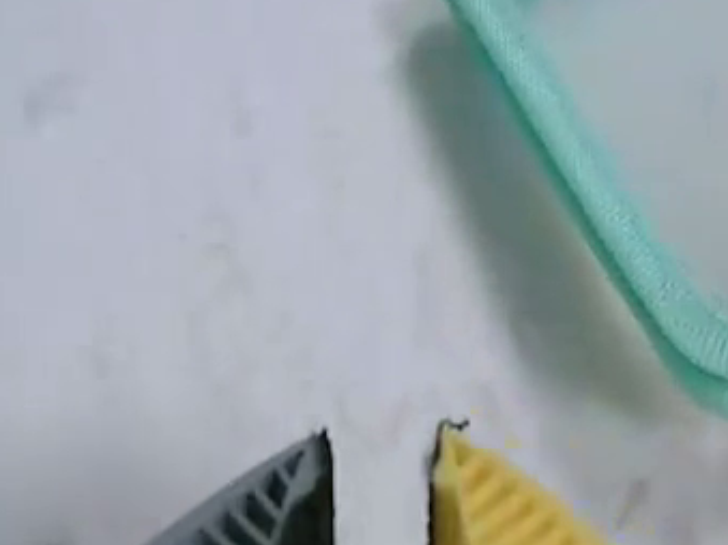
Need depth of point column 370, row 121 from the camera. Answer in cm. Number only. 25.6
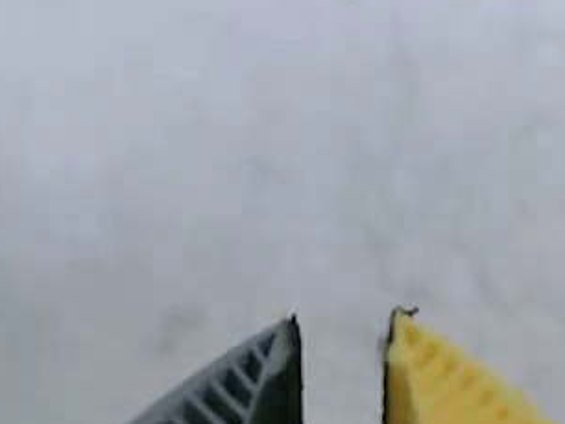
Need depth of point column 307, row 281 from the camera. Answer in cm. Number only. 18.5
